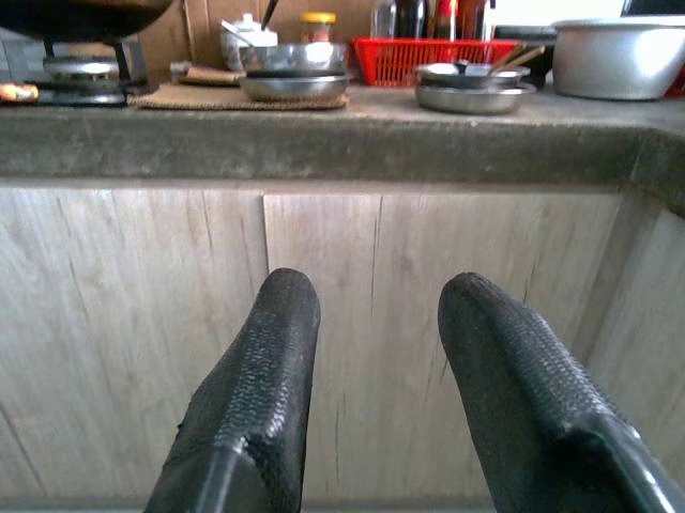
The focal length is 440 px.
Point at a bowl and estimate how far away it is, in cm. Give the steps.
Location: (315, 59)
Endpoints: (242, 62), (346, 58)
Size in pixels = sqrt((346 - 242)**2 + (62 - 58)**2) = 104 px
True size ~ 13.7 cm
Depth = focal length * true size / size in pixels = 440 * 13.7 / 104 = 58.0 cm
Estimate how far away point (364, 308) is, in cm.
64.6
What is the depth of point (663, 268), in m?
0.534
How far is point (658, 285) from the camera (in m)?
0.540
